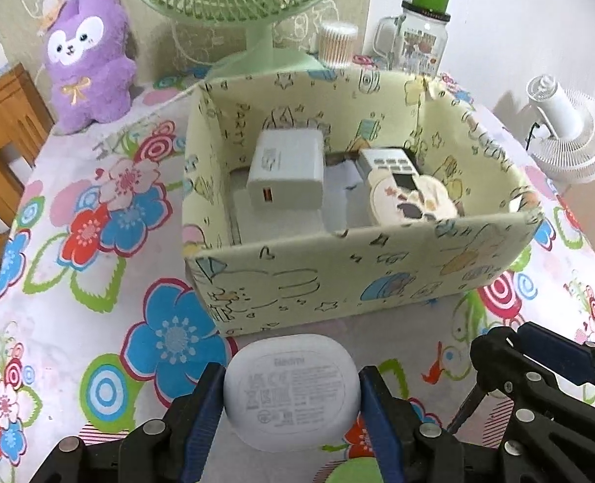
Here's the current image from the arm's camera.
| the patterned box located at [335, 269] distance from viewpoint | 5 in. |
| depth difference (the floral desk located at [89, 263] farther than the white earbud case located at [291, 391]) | 5 in. |
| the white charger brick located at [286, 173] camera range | 7 in. |
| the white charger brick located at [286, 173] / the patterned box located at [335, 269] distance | 3 in. |
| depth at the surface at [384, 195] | 8 in. |
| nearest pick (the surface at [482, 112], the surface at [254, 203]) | The surface at [254, 203]. |
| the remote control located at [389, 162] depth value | 10 in. |
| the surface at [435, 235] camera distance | 5 in. |
